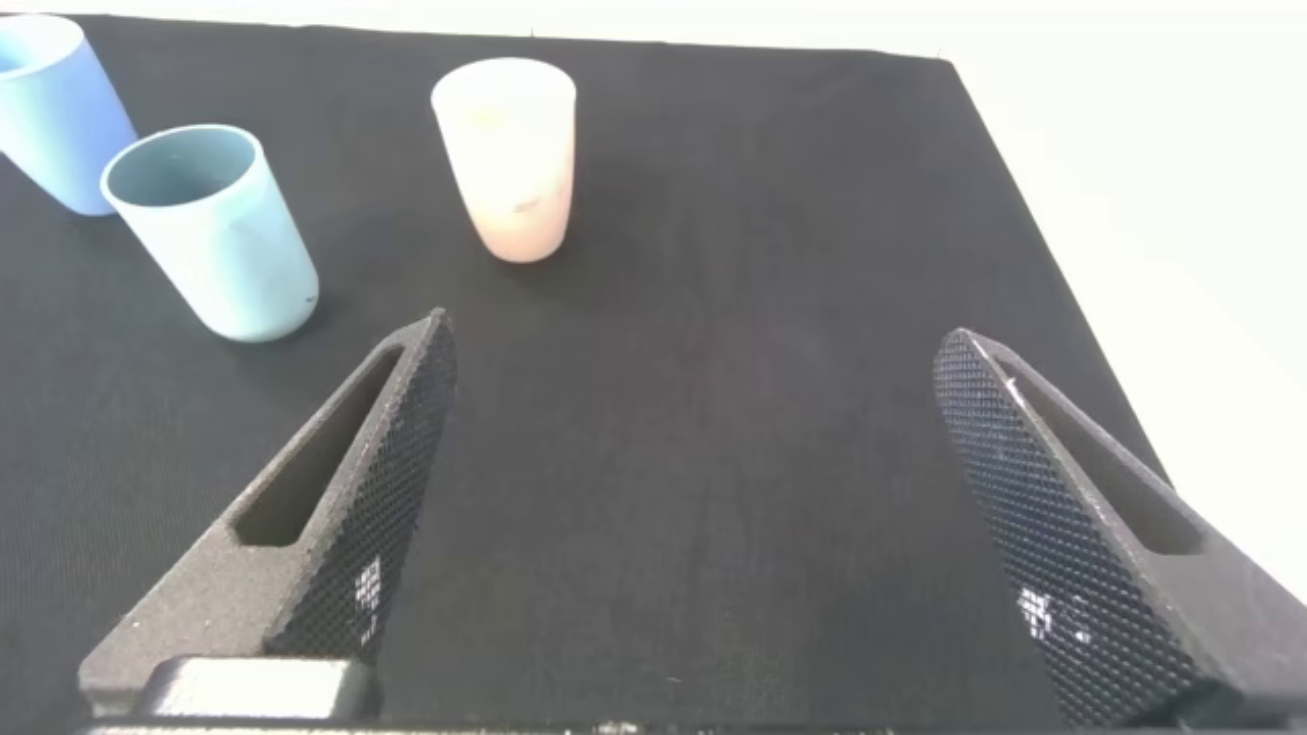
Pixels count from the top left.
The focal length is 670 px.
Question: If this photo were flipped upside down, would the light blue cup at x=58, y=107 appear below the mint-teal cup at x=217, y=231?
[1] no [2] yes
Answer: 2

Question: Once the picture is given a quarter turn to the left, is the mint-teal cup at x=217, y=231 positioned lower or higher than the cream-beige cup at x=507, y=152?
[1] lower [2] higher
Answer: 1

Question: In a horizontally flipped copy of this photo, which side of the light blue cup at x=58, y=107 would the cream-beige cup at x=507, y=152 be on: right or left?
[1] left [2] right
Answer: 1

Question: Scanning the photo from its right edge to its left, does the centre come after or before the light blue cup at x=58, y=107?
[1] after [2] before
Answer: 2

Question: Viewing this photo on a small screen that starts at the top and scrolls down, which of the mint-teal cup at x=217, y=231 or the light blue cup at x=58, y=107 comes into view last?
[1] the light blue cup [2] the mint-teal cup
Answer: 2

